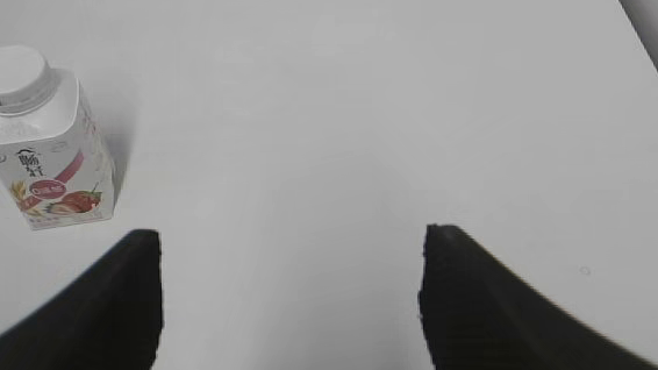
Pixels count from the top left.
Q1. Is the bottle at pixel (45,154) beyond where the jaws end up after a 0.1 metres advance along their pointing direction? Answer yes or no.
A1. yes

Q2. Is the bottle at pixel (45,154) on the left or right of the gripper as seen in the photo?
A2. left

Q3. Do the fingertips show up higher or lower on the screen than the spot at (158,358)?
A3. higher

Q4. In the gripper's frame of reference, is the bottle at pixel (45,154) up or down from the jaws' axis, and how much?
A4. 0.060 metres down

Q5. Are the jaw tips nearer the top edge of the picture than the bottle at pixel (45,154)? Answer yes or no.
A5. no

